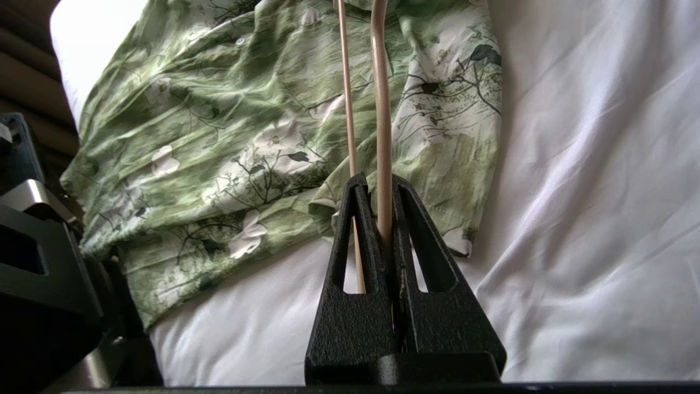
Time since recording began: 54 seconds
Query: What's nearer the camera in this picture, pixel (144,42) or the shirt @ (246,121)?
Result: shirt @ (246,121)
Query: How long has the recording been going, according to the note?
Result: The recording has been going for 54 seconds.
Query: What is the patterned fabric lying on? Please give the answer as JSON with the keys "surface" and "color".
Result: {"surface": "cloth sheet", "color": "white"}
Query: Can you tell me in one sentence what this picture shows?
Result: A black gripper is at a thin beige rod, above a green patterned piece of fabric spread on a white sheet.
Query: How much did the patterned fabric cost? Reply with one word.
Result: Unknown
